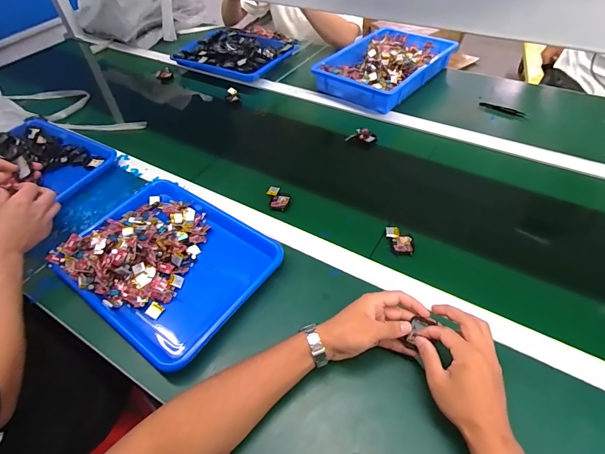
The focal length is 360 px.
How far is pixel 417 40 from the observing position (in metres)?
1.032

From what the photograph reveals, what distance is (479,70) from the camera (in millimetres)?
2242

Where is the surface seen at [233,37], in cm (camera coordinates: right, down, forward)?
(-21.3, -58.6, 110.7)

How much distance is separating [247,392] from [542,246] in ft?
3.369

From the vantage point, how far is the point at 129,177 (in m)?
0.768

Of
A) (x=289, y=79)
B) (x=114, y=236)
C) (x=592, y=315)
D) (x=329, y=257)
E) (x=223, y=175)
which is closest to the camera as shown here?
(x=592, y=315)

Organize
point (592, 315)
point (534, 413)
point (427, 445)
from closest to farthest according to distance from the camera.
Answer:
point (427, 445) → point (534, 413) → point (592, 315)

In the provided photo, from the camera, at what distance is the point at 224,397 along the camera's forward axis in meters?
0.404

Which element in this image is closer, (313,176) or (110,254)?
(110,254)

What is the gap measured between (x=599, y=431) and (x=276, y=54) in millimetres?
1029

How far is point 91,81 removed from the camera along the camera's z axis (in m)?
1.344

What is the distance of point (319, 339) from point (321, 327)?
0.017m

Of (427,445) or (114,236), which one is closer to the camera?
(427,445)

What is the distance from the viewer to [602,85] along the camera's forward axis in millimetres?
983

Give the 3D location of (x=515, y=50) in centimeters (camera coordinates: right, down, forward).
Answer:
(125.4, -103.6, 210.6)

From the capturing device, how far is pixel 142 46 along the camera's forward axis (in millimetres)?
1170

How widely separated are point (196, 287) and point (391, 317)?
0.988ft

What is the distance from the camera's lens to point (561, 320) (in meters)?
0.511

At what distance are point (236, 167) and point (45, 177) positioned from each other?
400mm

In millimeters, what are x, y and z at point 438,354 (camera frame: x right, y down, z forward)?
(159, 150, 420)

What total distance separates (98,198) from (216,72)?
0.488m

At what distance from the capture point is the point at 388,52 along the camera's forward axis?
0.943m

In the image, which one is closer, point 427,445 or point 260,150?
point 427,445
